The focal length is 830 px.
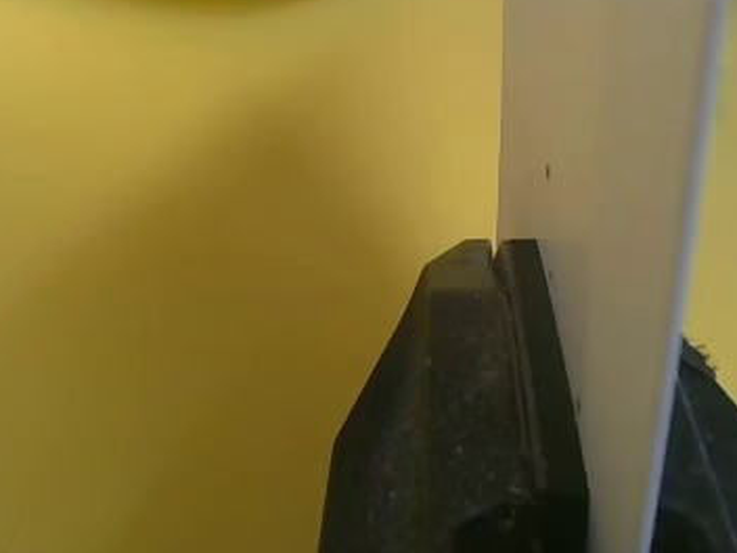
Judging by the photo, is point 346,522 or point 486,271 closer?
point 346,522

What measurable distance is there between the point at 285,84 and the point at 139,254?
43 mm

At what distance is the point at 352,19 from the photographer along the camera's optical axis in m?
0.153

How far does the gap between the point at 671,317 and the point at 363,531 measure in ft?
0.086

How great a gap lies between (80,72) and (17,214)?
0.080ft

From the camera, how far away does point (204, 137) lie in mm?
122

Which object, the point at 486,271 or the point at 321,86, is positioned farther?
the point at 321,86

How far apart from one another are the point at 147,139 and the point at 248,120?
0.058 ft

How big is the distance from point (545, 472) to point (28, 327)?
64 millimetres

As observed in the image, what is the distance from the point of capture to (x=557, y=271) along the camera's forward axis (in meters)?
0.068

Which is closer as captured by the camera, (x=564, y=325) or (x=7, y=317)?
(x=564, y=325)

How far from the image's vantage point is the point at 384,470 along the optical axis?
6.2 cm

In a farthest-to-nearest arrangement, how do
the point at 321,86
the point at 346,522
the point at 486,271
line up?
the point at 321,86 > the point at 486,271 > the point at 346,522

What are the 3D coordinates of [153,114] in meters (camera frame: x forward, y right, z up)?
(0.119, -0.030, 0.023)

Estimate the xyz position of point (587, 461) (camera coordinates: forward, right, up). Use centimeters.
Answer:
(6.1, 1.6, -1.4)

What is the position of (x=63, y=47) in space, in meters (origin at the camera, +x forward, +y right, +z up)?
(0.116, -0.042, 0.032)

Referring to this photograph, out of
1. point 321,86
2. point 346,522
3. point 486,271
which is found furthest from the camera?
point 321,86

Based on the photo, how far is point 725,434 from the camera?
0.211 ft

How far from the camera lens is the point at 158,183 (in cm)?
11.5

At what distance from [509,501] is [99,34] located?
9.3 centimetres

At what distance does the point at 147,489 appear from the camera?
9.7 cm

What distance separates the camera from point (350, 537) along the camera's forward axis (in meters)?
0.060

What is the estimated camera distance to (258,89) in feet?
0.435
